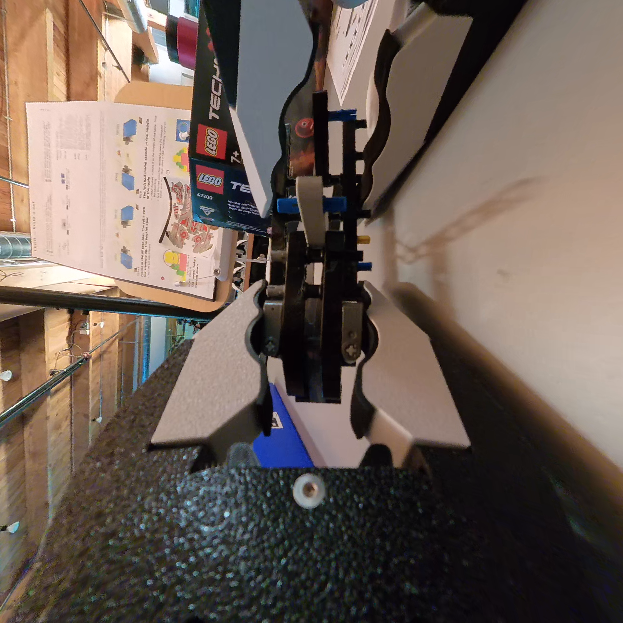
1. Please report the distance between the lens and the spot at pixel (36, 67). Spell it out.
three thousand sixty-six millimetres
2. Does the spot at pixel (149, 120) appear deeper in the image than the spot at pixel (291, 226)? Answer yes or no.
yes
3. What's the range from the camera to the spot at pixel (227, 390)? Spell it out.
seventy-four millimetres
